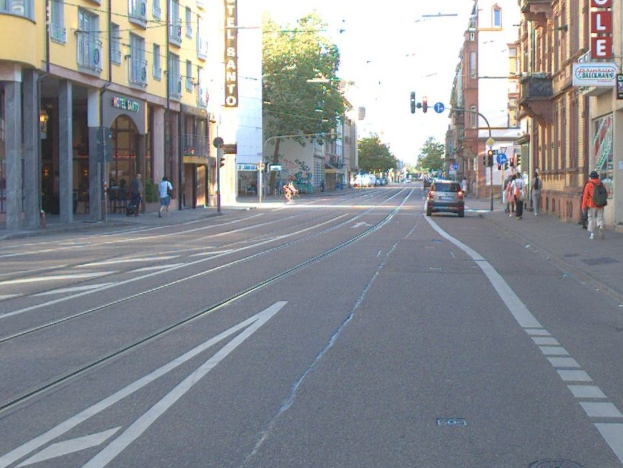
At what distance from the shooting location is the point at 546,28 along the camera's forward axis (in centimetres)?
4598

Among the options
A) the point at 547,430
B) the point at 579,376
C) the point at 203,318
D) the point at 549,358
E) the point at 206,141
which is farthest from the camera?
the point at 206,141

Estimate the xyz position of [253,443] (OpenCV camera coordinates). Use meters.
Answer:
(-0.34, 1.21, 6.80)

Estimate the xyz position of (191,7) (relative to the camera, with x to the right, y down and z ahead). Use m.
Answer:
(-6.45, -11.75, 60.66)

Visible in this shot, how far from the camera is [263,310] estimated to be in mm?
13466

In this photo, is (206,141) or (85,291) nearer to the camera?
(85,291)

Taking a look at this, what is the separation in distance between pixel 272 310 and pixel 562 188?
96.9ft

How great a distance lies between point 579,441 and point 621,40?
2364 centimetres

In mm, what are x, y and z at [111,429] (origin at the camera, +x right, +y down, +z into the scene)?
(-1268, 1193, 7303)

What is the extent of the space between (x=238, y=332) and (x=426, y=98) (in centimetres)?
4797

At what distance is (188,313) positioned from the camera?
1346 centimetres

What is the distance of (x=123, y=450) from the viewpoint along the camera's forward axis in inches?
261

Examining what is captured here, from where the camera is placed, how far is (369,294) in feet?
49.6

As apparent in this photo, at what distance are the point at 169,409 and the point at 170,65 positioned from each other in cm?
4992

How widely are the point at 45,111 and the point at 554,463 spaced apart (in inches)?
1527

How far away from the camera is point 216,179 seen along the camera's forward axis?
225 feet

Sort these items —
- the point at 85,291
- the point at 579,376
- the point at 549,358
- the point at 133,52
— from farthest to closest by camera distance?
1. the point at 133,52
2. the point at 85,291
3. the point at 549,358
4. the point at 579,376

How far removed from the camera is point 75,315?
13.5 meters

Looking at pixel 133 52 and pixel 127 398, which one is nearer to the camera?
pixel 127 398

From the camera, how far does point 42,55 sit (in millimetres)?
37601

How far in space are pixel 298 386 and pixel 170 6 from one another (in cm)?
5037

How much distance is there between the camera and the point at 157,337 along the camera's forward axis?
1136cm

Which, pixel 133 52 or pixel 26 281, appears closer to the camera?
pixel 26 281
